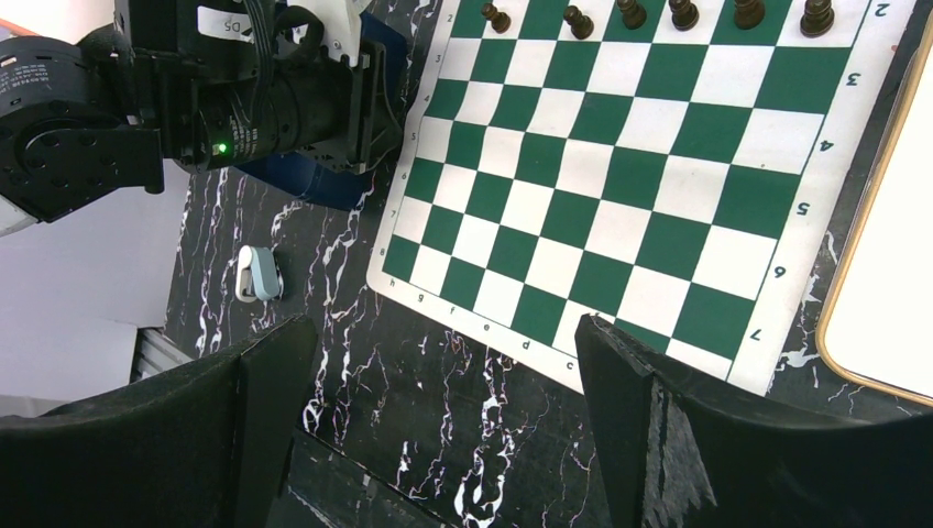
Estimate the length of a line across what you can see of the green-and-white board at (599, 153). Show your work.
Physical size ≈ 32.8 cm
Edge pixels: (418, 99), (827, 221)
Apparent size = √((827 - 418)² + (221 - 99)²) = 427 px
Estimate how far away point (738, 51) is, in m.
0.29
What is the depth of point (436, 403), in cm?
40.4
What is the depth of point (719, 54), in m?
0.29
